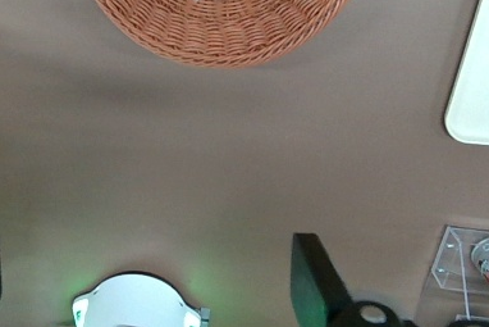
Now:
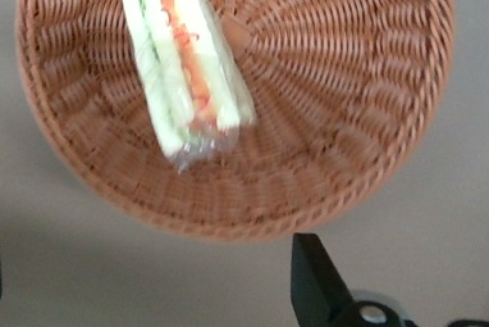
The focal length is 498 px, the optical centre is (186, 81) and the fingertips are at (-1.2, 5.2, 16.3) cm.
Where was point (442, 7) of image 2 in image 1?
out of view
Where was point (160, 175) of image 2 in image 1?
[183, 27]
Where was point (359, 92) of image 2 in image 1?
out of view
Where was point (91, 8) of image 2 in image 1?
out of view
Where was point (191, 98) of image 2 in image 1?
out of view
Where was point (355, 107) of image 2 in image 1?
out of view
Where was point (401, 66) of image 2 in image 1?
out of view
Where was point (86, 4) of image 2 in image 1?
out of view
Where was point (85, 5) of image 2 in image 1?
out of view
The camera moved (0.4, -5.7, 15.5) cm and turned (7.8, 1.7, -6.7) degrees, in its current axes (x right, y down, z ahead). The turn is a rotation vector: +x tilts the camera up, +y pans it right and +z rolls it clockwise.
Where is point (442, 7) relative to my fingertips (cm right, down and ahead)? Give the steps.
In image 1: out of view, so can't triangulate
Depth by eye ≈ 31.5 cm
Right of the camera = (x − centre x) × depth ÷ focal length = (442 − 186) × 31.5 ÷ 498 = 16.2 cm
Down from the camera = (y − centre y) × depth ÷ focal length = (7 − 81) × 31.5 ÷ 498 = -4.7 cm
From the fingertips = (right, down, depth) − fingertips = (16.2, -4.7, 31.5) − (-1.2, 5.2, 16.3) = (17.4, -9.9, 15.2) cm
Between the fingers? no
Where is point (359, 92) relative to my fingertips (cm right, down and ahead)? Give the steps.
In image 1: out of view, so can't triangulate
Depth by eye ≈ 37.6 cm
Right of the camera = (x − centre x) × depth ÷ focal length = (359 − 186) × 37.6 ÷ 498 = 13.1 cm
Down from the camera = (y − centre y) × depth ÷ focal length = (92 − 81) × 37.6 ÷ 498 = 0.8 cm
From the fingertips = (right, down, depth) − fingertips = (13.1, 0.8, 37.6) − (-1.2, 5.2, 16.3) = (14.3, -4.4, 21.3) cm
Between the fingers? no
